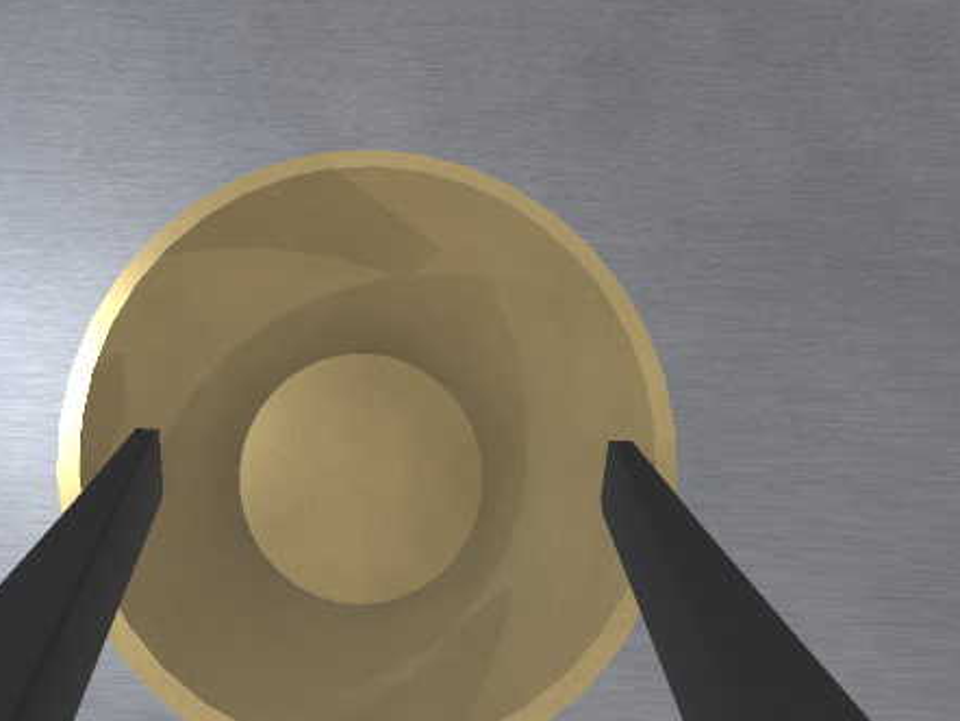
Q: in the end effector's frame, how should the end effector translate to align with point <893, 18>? 5.9 inches right, then 2.0 inches up
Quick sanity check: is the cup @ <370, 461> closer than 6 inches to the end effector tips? Yes
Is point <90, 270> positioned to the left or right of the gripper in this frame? Left
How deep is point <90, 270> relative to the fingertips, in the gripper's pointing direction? 3.7 inches
